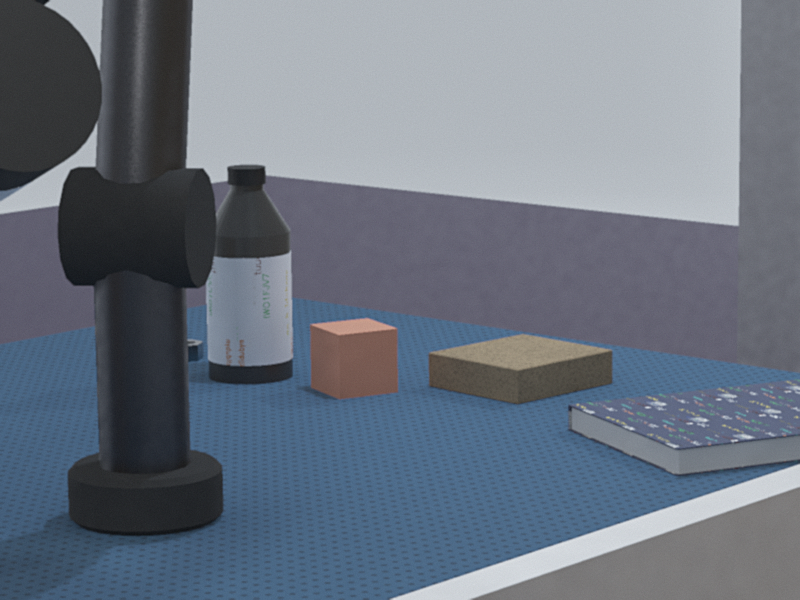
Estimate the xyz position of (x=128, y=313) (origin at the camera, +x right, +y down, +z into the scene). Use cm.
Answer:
(-16.5, 0.8, 159.6)

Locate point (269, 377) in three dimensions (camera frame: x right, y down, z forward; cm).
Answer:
(-10.2, 6.0, 204.6)

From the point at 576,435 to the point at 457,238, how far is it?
5.16 metres

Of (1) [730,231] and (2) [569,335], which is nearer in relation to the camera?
(2) [569,335]

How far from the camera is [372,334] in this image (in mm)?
1991

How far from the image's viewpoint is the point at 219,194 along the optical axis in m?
7.93

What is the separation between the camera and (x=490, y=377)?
6.488ft

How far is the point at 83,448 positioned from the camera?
1.84 metres

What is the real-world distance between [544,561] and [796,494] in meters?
0.14

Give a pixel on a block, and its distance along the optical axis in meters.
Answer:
(354, 358), 1.987 meters

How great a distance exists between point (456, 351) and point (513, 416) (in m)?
0.12

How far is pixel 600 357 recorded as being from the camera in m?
2.02

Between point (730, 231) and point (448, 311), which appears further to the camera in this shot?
point (730, 231)

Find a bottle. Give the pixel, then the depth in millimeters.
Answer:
[250,286], 2030 millimeters

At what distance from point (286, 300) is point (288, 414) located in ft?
0.47

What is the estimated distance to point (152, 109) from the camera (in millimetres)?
1593

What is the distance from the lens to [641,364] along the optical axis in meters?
2.10

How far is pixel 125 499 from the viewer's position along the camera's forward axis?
5.236 ft

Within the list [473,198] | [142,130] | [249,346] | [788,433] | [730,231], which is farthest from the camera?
[473,198]
